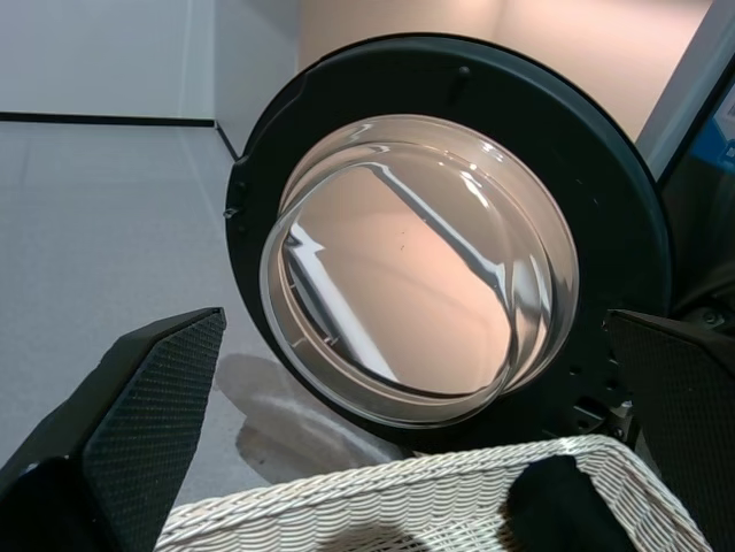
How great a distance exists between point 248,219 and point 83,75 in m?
1.204

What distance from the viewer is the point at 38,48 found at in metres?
1.203

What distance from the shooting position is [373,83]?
1.134 ft

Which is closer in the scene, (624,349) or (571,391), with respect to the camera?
(624,349)

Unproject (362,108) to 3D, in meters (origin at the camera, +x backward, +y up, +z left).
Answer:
(-0.359, 0.138, 0.002)

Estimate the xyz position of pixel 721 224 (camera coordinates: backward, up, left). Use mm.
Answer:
(-335, 43, -269)

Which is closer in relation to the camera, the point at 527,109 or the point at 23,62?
the point at 527,109

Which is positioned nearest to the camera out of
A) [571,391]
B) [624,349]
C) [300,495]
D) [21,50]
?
[624,349]

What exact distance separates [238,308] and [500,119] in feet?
2.370

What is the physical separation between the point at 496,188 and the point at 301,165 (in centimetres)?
17.5

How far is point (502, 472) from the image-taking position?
368 mm

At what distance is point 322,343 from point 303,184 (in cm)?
16.0

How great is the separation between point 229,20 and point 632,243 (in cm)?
126.9

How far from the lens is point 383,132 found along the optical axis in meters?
0.354

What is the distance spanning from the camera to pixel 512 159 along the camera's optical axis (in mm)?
326

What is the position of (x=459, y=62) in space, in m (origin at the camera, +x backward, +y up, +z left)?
(-0.312, 0.152, -0.067)

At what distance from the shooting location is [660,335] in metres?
0.089

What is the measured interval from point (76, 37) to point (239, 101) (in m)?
0.471

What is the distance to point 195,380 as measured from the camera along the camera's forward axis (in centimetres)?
9.8

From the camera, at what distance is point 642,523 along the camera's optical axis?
0.403m

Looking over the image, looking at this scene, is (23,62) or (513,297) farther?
(23,62)

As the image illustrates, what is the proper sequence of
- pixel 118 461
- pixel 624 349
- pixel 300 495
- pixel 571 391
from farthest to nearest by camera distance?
pixel 571 391
pixel 300 495
pixel 624 349
pixel 118 461

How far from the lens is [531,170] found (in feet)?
1.067
